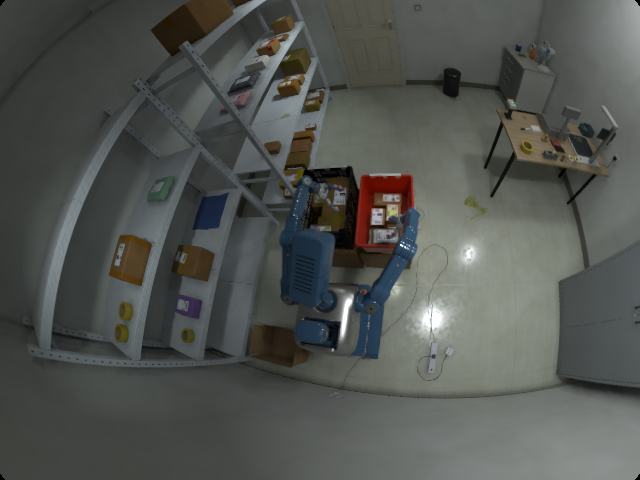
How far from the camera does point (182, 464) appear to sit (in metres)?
0.404

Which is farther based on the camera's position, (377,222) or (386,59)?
(386,59)

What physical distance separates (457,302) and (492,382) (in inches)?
32.17

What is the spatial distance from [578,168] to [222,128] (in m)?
3.500

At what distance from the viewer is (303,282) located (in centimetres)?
87.0

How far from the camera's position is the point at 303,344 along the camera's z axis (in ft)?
3.645

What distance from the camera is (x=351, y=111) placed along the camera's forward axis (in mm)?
2926

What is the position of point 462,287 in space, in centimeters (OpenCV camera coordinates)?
(123.3, 41.1, 178.6)

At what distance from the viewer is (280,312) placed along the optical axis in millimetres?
2197

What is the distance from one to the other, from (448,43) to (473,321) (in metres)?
3.282

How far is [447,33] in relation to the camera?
189.7 centimetres

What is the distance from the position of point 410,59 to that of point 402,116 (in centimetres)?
92.9

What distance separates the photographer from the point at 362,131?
8.951 ft

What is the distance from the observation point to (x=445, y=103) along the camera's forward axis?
2.548 meters

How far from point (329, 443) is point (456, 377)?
1350 millimetres

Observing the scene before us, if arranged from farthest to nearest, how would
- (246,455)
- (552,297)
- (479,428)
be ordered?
(552,297) → (479,428) → (246,455)

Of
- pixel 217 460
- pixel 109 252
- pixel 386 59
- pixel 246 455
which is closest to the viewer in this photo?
pixel 217 460

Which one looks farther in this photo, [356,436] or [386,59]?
[386,59]

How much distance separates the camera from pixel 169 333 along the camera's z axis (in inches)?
61.69

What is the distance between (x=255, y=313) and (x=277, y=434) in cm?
154.8

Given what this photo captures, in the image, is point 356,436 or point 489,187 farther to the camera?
point 489,187

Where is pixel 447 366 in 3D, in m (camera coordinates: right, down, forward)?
(1.054, 1.046, 1.587)

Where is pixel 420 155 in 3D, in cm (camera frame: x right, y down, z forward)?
(111.2, -93.5, 237.0)
